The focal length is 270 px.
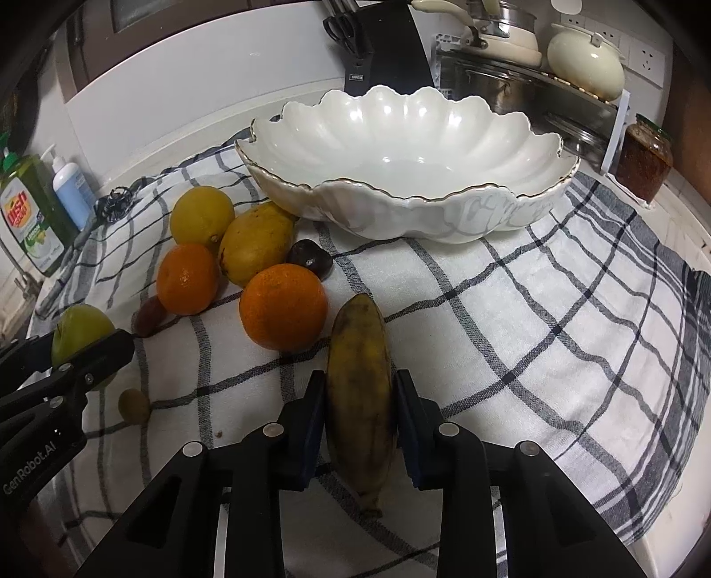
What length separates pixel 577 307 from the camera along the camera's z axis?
0.479 ft

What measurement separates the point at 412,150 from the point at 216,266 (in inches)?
9.50

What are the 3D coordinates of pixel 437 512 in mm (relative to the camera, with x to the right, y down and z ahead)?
(35, 91, 92)

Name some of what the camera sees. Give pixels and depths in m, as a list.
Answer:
- banana (360, 391): 0.101 m

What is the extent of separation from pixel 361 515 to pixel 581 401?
131mm

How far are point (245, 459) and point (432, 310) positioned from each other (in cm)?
12.3

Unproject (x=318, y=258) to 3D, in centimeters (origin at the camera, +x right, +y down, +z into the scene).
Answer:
(-2.4, -2.8, 15.8)

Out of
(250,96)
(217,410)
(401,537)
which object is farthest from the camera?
(250,96)

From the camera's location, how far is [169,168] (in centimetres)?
33.2

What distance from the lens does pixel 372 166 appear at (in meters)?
0.252

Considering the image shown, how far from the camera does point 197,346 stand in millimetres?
149

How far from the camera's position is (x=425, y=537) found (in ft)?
0.282

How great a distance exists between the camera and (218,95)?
32.6 centimetres

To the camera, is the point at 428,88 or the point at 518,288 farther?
the point at 428,88

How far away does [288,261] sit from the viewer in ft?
0.526

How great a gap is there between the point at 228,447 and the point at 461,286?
0.492 ft

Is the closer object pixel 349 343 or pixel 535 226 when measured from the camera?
pixel 349 343

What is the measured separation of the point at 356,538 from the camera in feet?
0.288
